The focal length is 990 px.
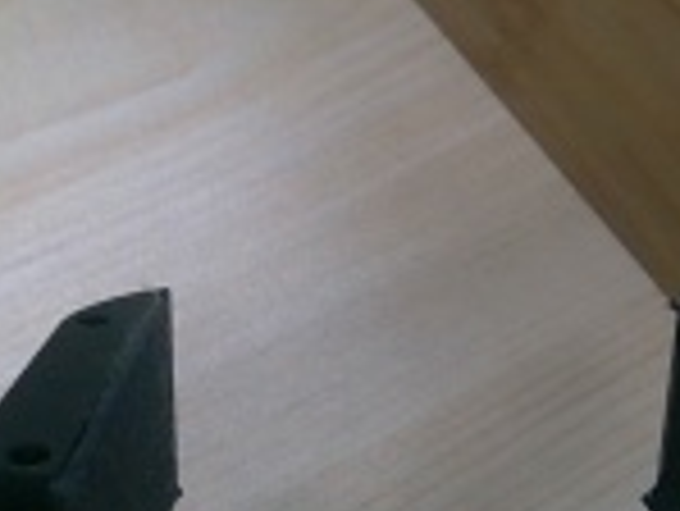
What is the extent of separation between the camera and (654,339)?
5.58 inches

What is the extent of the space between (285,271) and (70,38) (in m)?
0.052

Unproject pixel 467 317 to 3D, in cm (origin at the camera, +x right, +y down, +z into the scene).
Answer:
(1.8, 0.9, 14.0)

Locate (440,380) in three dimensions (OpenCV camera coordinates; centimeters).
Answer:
(1.4, 1.7, 13.4)

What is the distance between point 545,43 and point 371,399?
5.7cm

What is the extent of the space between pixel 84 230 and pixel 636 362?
80 millimetres

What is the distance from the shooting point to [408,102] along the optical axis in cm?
15.8

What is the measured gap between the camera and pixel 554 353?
13.8 cm

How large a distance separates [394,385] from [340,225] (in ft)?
0.084

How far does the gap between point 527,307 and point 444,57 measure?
46 millimetres

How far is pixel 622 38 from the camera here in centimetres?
13.2

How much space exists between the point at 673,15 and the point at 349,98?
0.052m

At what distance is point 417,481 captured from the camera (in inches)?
4.97

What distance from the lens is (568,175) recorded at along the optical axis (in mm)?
153

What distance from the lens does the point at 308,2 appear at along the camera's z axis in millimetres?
166

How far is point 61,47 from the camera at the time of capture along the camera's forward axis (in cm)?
15.5

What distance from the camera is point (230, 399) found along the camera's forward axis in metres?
0.129

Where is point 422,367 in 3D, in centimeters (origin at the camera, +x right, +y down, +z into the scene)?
(1.1, 1.5, 13.5)
